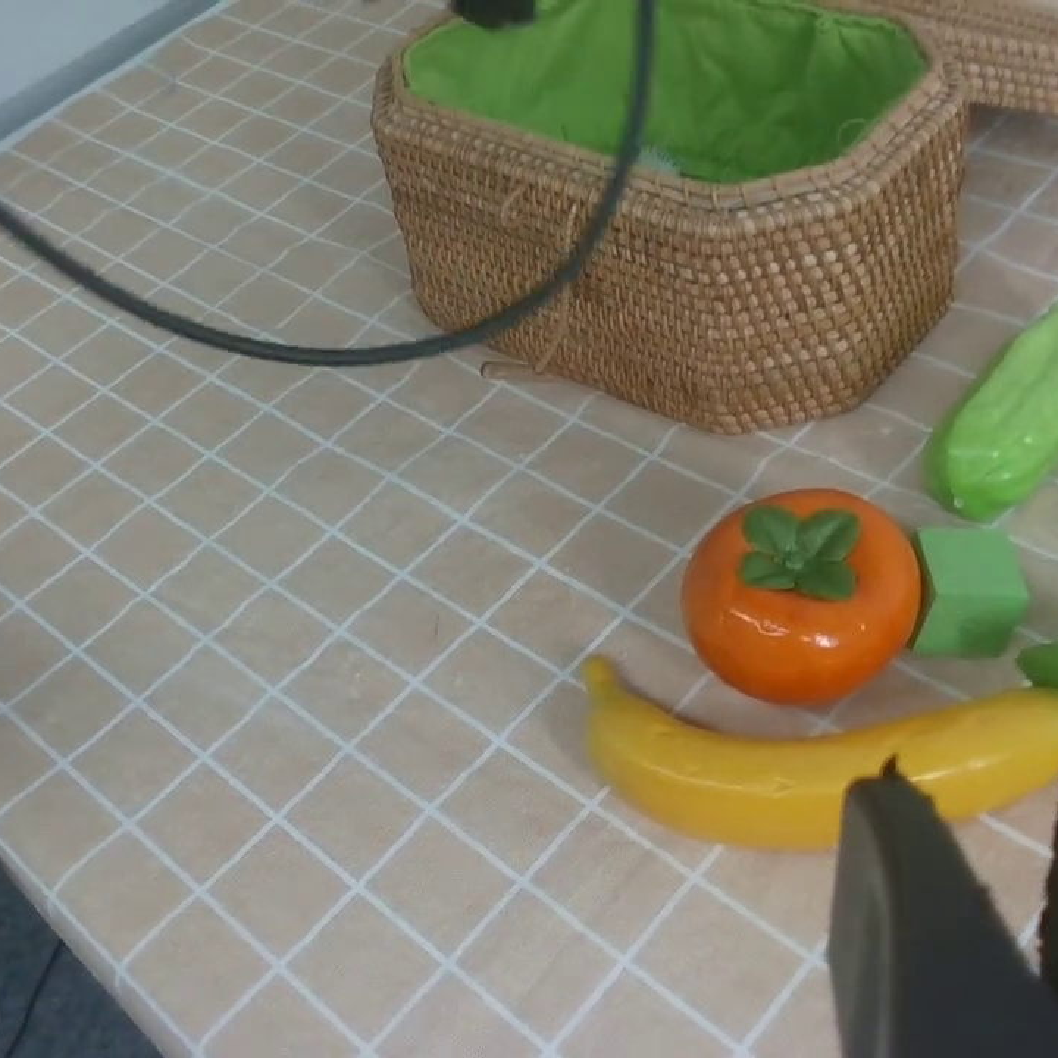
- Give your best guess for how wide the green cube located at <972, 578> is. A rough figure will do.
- 4 centimetres.
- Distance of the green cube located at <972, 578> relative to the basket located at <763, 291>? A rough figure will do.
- 14 centimetres.
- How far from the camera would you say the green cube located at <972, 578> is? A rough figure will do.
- 49 centimetres.
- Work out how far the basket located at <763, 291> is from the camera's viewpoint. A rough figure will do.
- 55 centimetres.
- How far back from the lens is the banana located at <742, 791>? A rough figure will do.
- 46 centimetres.
